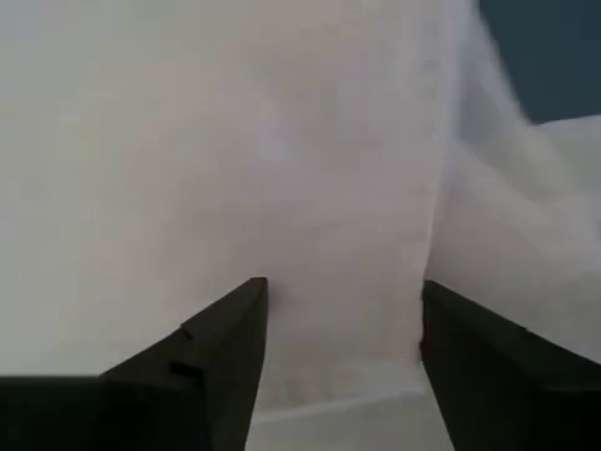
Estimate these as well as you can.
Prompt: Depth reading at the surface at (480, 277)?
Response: Approximately 11.5 cm

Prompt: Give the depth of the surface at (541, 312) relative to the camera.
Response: Approximately 11.0 cm

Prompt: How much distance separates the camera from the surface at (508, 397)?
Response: Approximately 6.4 cm

